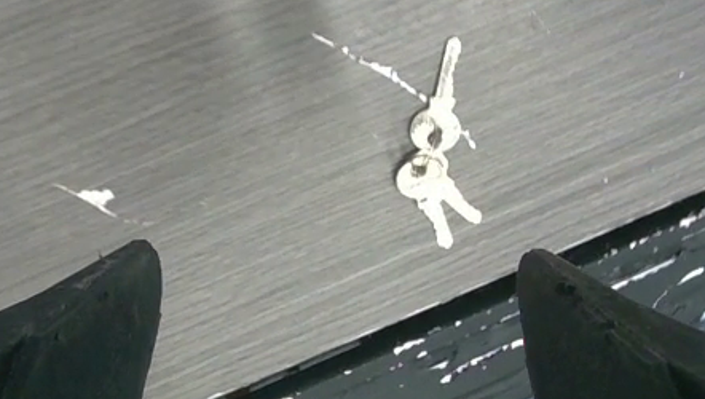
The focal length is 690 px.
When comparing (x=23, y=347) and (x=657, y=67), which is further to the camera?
(x=657, y=67)

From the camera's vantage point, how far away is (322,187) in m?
0.263

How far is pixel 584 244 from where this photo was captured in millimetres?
307

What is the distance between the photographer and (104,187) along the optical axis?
24.3 cm

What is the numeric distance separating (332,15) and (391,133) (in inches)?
1.98

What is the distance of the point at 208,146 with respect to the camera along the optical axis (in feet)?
0.808

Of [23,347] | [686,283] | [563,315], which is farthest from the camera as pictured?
[686,283]

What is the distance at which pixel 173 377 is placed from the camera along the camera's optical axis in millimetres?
279

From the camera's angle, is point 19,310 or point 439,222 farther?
point 439,222

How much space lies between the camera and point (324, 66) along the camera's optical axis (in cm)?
24.6

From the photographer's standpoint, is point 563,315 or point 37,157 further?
point 37,157

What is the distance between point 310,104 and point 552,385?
0.153 meters

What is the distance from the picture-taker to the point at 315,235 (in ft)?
0.887

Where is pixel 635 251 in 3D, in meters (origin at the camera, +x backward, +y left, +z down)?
(-0.312, -0.128, 0.023)

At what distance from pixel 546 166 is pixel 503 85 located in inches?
1.65

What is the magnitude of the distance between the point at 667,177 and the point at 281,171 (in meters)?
0.170

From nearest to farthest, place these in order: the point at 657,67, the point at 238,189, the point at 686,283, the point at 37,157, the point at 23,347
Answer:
the point at 23,347 < the point at 37,157 < the point at 238,189 < the point at 657,67 < the point at 686,283

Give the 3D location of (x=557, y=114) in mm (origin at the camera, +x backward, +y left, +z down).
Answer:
(-276, -82, -34)

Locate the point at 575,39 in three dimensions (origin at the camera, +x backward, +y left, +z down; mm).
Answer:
(-266, -86, -62)

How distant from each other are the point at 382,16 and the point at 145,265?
143 mm

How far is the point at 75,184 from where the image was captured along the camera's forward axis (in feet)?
0.788

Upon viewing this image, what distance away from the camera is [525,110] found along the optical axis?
27.2 cm

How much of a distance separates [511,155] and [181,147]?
5.10 inches
